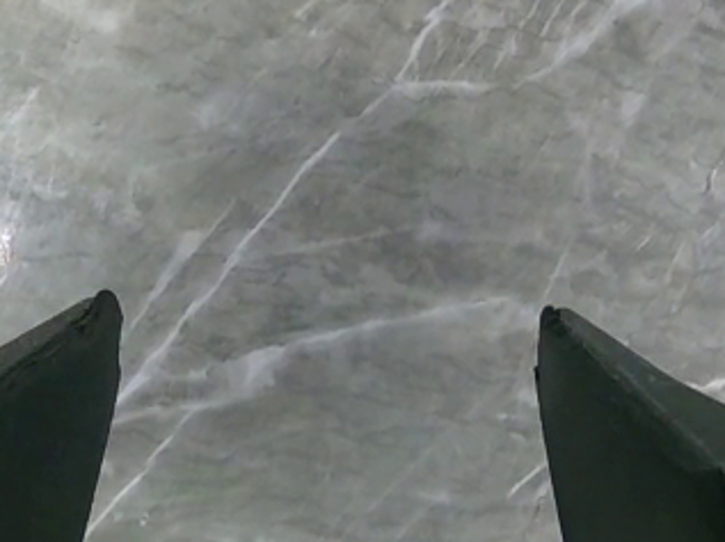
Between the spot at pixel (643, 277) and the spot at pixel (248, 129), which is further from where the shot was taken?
The spot at pixel (643, 277)
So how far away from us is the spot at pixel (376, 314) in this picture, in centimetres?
27.9 centimeters
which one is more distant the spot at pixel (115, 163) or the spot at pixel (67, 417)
The spot at pixel (115, 163)
